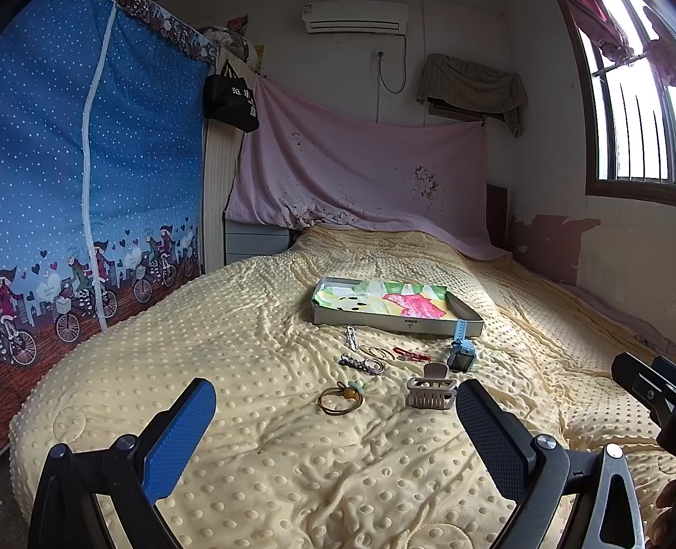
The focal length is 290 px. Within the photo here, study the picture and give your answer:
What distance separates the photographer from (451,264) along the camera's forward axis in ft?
3.850

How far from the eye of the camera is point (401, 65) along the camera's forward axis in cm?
171.2

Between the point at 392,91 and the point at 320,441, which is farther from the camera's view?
the point at 392,91

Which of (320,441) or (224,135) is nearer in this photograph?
(320,441)

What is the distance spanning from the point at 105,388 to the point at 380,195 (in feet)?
5.966

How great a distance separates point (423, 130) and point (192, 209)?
1601 mm

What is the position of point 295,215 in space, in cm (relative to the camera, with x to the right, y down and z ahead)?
(-24.3, -34.3, 162.2)

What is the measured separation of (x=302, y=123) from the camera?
183.4 cm

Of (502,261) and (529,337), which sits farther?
(502,261)

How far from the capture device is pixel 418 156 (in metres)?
1.840

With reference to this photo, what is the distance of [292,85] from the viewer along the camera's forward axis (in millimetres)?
1836

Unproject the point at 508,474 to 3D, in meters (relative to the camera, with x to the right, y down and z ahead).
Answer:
(0.050, 0.056, 0.056)

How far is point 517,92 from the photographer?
1.450m

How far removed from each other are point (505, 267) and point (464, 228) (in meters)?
0.458

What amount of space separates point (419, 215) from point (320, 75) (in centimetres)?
131.9

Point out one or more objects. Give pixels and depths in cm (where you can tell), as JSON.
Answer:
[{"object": "blue fabric wardrobe", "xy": [62, 184]}, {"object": "blue watch", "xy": [461, 352], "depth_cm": 40.1}, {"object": "shallow box", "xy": [390, 322], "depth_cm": 51.9}, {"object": "white clip", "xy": [351, 337], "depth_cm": 46.1}, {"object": "barred window", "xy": [643, 92]}, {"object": "brown hair tie", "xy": [341, 399]}]

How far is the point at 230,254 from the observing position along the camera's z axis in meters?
1.714

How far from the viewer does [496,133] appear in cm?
172.5
